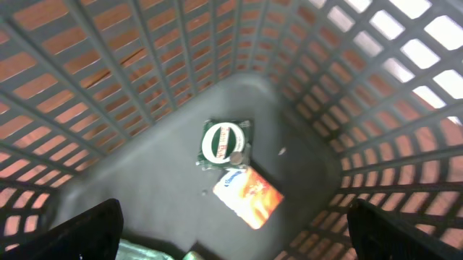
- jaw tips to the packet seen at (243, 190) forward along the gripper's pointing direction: 15.6 cm
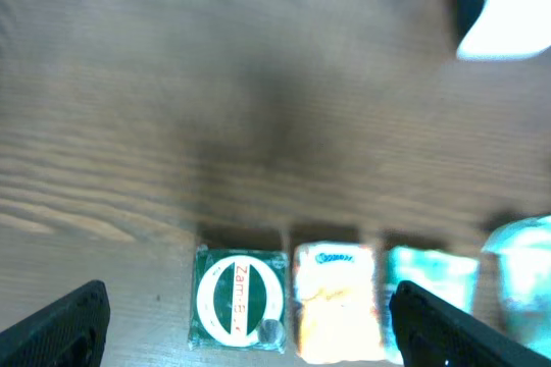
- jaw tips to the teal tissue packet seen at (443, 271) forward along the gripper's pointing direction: 10.1 cm
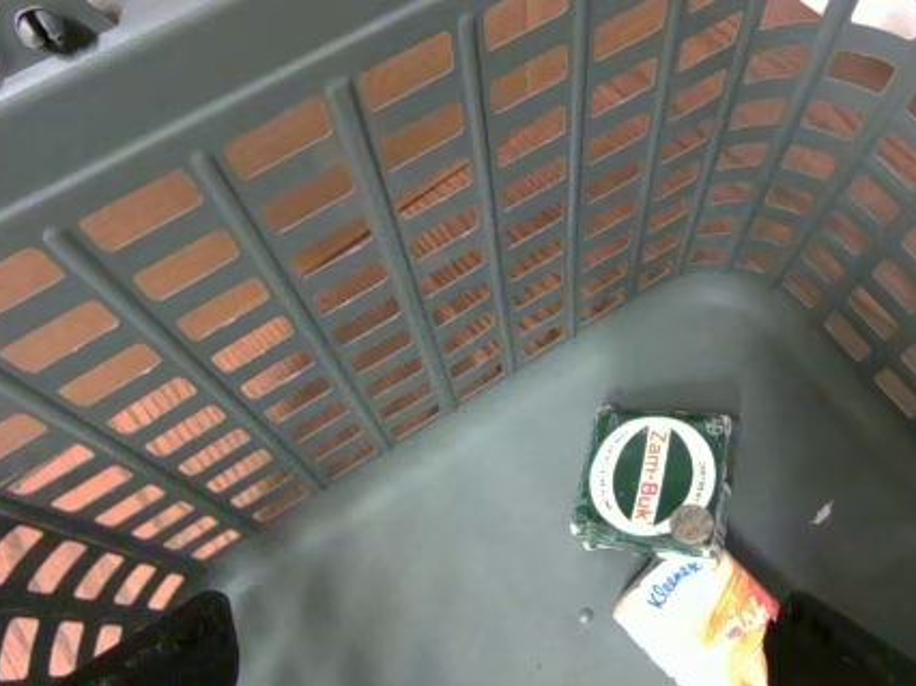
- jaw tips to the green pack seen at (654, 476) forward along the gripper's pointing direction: 18.9 cm
